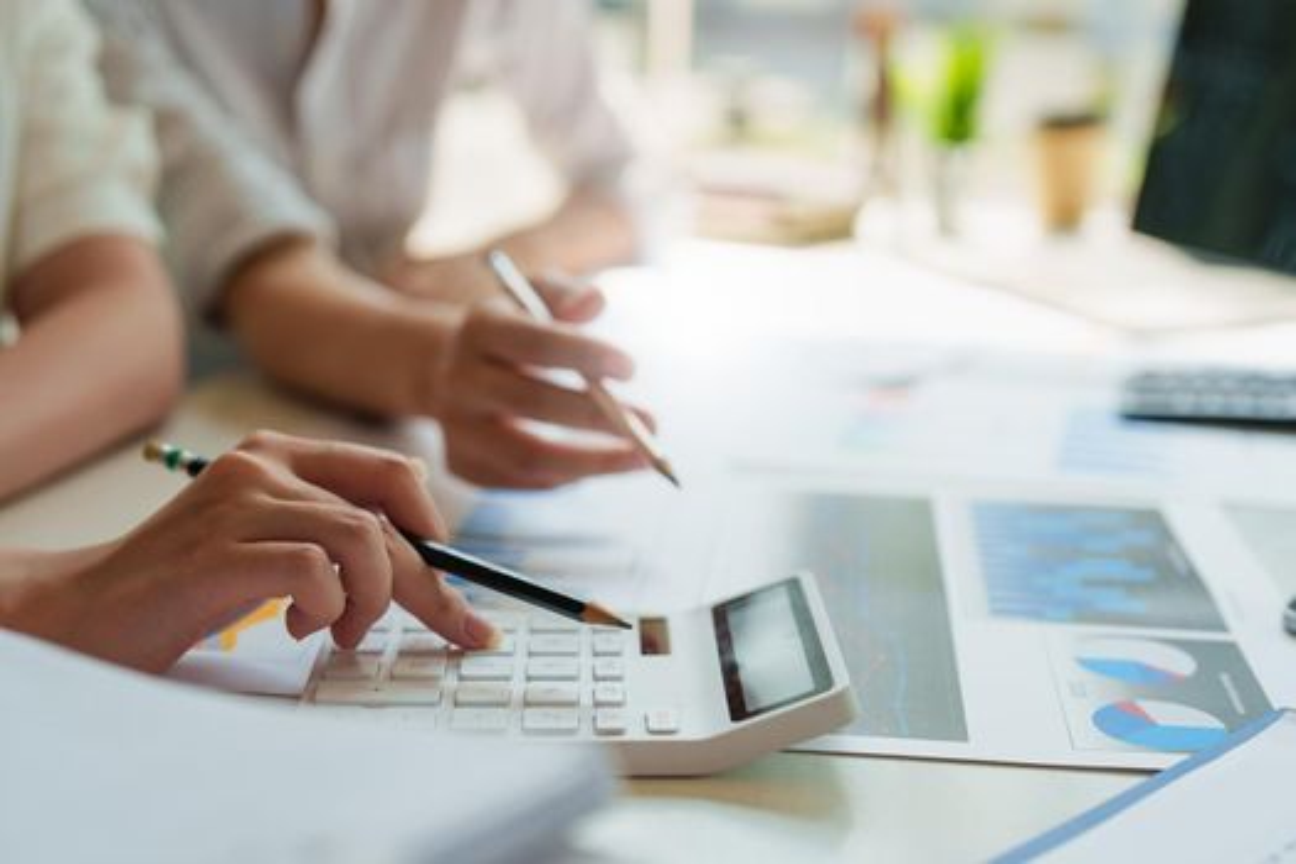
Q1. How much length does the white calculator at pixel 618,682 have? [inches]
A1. about 6.5 in

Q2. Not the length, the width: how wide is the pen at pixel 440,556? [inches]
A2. about 0.3 in

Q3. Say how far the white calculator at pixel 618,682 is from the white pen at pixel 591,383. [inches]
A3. about 7.9 in

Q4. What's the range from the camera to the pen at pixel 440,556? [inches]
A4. about 30.7 in

